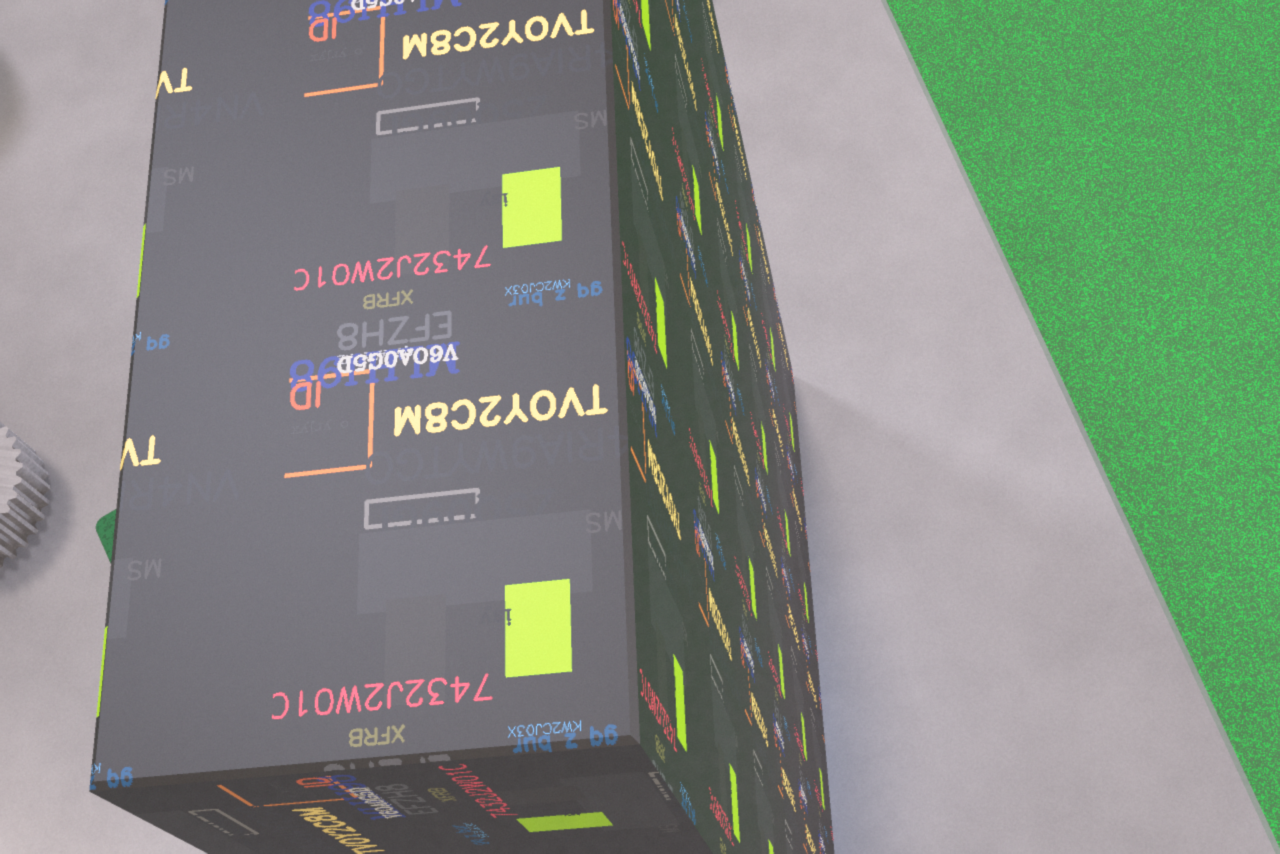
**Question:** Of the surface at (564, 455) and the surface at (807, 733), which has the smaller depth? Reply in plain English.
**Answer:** That would be the surface at (564, 455).

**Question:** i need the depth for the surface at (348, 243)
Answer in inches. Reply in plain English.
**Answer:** I'd say 8.1 inches.

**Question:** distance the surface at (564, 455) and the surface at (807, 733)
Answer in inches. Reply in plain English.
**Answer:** About 9.8 inches, straight-line.

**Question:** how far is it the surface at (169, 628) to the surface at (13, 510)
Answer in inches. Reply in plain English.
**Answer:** 15.3 inches

